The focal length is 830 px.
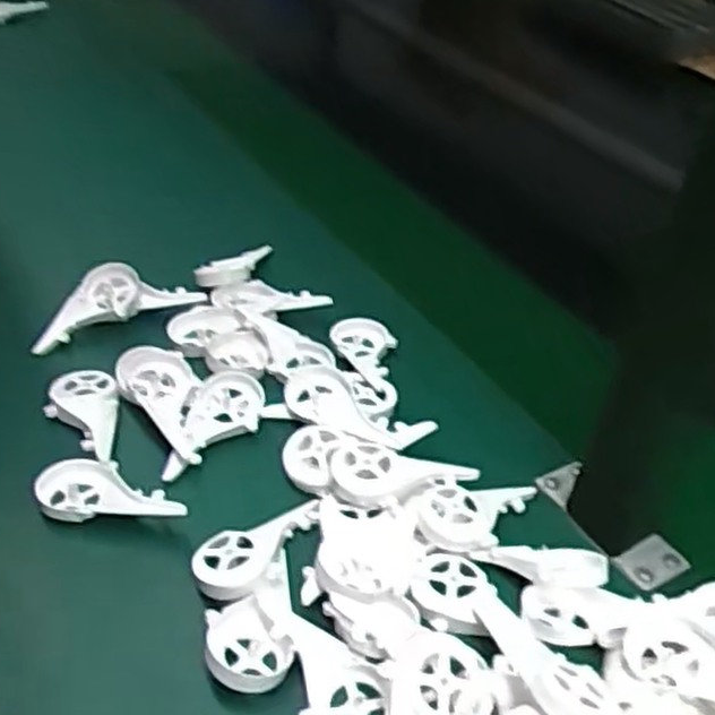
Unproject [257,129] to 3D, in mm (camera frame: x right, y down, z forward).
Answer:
(-131, -297, 1095)

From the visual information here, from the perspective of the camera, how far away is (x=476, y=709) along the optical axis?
15.69 inches

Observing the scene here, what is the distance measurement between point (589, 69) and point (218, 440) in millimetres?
1048

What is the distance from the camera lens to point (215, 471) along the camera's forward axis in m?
0.532

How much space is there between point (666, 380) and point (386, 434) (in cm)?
122.3

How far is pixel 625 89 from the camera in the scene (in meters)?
1.317

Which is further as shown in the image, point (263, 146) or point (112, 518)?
point (263, 146)

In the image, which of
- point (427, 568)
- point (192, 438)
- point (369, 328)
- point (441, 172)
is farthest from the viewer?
point (441, 172)

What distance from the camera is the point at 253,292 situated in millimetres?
672

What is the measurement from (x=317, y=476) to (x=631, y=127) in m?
1.024

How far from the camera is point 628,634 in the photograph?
1.435 feet

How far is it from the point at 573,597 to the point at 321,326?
11.27 inches

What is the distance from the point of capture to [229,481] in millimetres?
526

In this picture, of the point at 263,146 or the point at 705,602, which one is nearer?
the point at 705,602

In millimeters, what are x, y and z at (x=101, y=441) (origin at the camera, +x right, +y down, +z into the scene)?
(-166, 55, 538)

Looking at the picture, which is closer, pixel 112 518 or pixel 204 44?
pixel 112 518

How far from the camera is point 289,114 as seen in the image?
1.092 m

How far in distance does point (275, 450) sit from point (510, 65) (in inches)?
41.49

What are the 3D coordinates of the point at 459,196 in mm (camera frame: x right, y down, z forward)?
(244, -384, 2001)

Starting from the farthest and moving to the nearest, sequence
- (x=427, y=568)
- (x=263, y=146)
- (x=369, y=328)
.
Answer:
1. (x=263, y=146)
2. (x=369, y=328)
3. (x=427, y=568)

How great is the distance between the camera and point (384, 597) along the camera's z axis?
44.3cm

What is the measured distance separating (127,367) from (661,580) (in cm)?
37.0

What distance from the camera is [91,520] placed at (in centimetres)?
48.4
